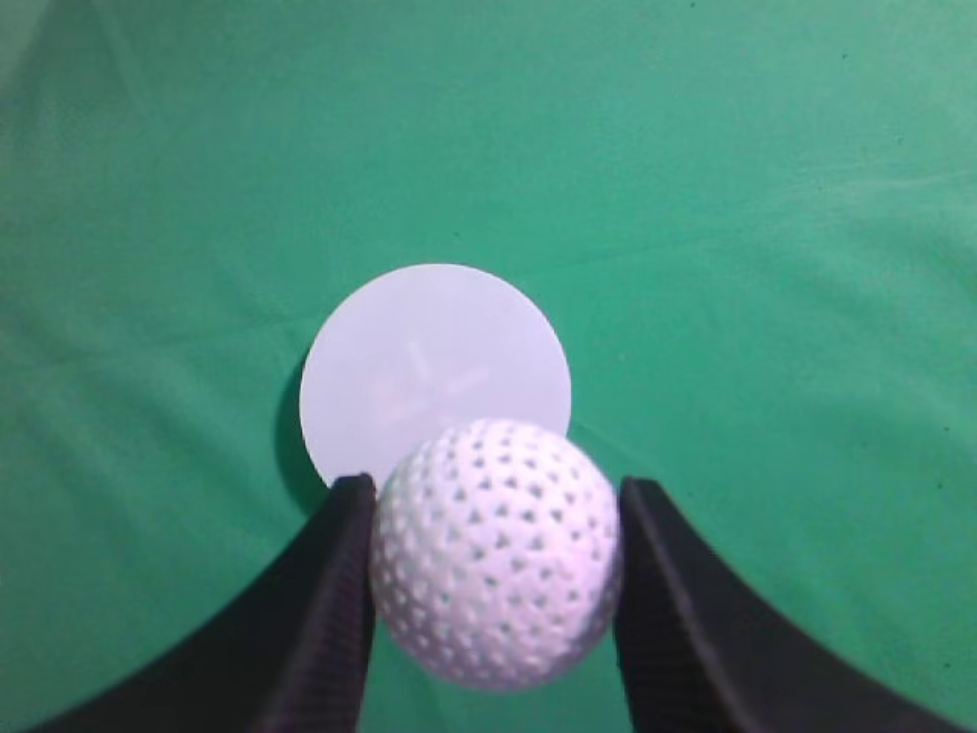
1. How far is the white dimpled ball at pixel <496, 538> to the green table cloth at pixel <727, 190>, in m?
approximately 0.265 m
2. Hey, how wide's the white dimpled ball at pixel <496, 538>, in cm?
approximately 3.5 cm
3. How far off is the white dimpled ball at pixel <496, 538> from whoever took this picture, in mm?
approximately 100 mm
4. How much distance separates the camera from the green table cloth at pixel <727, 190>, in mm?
approximately 326 mm
